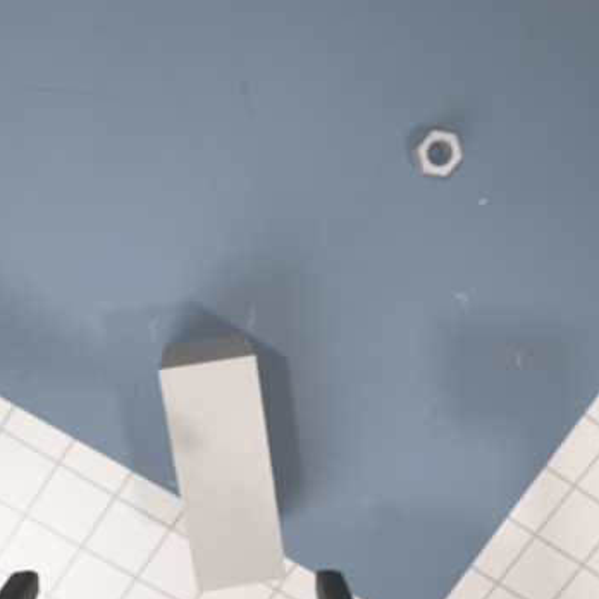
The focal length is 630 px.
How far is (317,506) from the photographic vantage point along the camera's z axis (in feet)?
0.76

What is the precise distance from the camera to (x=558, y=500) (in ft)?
0.81

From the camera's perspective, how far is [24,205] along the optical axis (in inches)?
7.87

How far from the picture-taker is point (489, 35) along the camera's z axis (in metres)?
0.22

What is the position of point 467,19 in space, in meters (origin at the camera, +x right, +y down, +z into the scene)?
(0.053, -0.089, 0.214)

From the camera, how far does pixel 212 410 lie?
7.28 inches

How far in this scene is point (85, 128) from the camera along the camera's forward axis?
0.20 metres

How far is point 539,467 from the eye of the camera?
24.2 centimetres

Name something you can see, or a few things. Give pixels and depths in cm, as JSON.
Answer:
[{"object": "nut", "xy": [448, 147], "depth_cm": 21.5}, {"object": "block", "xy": [222, 462], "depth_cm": 18.8}]

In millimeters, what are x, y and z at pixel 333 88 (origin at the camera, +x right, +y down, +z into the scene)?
(10, -68, 211)

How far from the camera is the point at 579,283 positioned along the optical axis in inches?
9.21

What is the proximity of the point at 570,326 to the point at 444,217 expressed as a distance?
0.06 m
